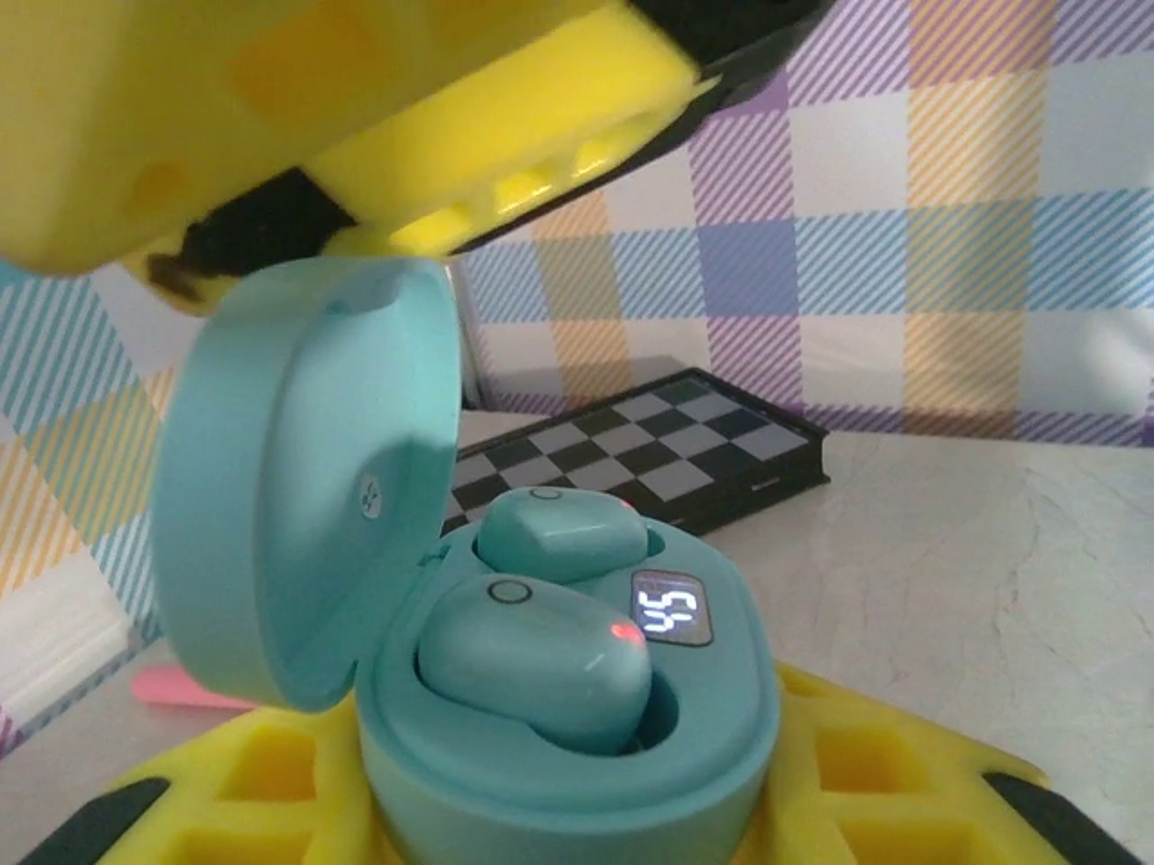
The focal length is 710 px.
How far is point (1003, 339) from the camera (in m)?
0.575
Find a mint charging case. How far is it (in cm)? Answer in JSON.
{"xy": [543, 766], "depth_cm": 5.2}
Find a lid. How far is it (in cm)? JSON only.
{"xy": [291, 507], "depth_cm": 6.1}
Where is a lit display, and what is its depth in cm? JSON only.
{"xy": [671, 608], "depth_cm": 7.5}
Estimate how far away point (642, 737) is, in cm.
6.4
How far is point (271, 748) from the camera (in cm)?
6.6
